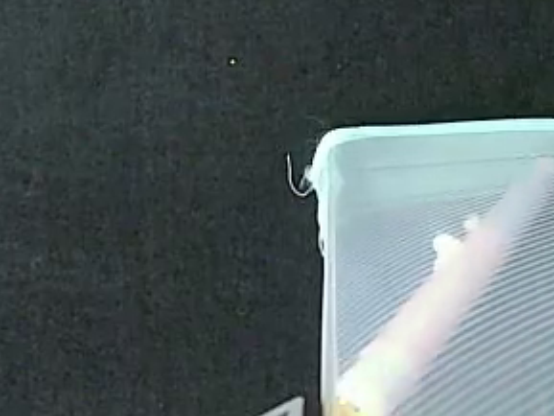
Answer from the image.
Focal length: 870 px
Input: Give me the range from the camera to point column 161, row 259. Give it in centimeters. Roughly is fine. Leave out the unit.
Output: 28
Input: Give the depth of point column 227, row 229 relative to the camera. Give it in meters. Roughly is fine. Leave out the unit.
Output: 0.27
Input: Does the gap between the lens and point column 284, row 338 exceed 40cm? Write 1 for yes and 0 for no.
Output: 0
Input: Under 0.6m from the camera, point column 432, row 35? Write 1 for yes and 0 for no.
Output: 1
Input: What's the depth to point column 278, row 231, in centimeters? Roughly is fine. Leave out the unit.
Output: 27
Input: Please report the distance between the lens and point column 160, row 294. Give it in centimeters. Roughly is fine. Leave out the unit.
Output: 27
